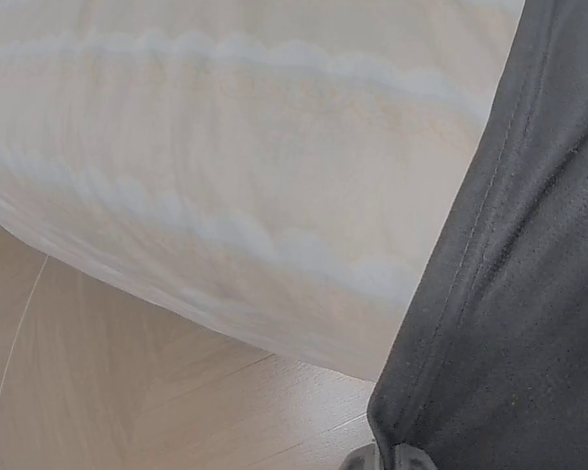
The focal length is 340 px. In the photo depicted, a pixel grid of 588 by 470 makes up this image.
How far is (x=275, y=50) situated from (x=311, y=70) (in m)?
0.022

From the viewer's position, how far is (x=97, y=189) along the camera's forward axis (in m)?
0.151

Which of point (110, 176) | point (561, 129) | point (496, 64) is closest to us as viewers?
point (561, 129)

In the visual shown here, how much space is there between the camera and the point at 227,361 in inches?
24.07

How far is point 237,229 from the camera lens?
0.409ft

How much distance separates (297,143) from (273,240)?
0.035 meters

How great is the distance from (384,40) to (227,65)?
0.214 feet

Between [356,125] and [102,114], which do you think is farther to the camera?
[102,114]

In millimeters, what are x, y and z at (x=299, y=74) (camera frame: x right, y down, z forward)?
(0, -62, 129)

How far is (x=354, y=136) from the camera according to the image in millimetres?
115

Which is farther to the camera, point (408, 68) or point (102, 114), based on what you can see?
point (102, 114)

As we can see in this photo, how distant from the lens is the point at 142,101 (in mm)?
148

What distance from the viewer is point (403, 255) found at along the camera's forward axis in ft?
0.332

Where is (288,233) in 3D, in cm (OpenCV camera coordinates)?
(-0.2, -0.1, 11.7)

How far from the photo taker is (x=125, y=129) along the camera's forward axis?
0.483ft

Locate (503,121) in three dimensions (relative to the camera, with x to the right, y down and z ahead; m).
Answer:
(0.069, -0.041, 0.099)

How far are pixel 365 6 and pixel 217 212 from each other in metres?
0.112

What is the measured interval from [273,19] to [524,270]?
14.9 centimetres

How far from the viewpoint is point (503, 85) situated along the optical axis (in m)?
0.107

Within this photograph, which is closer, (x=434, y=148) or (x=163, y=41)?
(x=434, y=148)

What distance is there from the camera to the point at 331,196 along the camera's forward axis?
0.113 metres

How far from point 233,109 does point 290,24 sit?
0.164 feet

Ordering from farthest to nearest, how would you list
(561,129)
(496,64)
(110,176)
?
1. (110,176)
2. (496,64)
3. (561,129)
